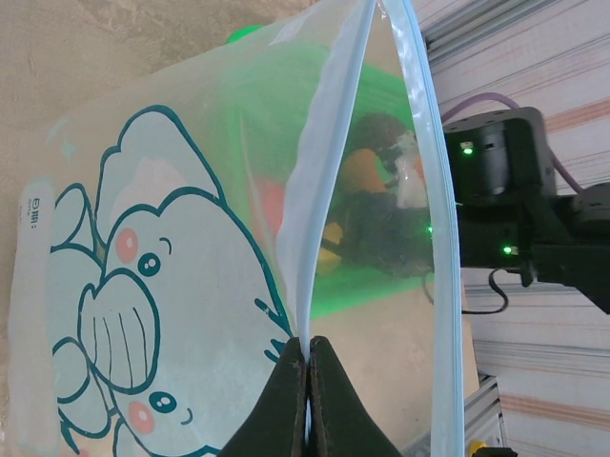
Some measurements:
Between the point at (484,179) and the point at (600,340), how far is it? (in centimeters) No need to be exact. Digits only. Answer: 56
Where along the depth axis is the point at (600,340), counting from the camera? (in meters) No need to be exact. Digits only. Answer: 0.63
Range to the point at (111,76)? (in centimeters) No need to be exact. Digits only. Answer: 33
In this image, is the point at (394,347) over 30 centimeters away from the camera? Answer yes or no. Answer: yes
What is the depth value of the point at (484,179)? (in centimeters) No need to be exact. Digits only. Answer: 28
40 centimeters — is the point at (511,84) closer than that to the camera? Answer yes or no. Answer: no
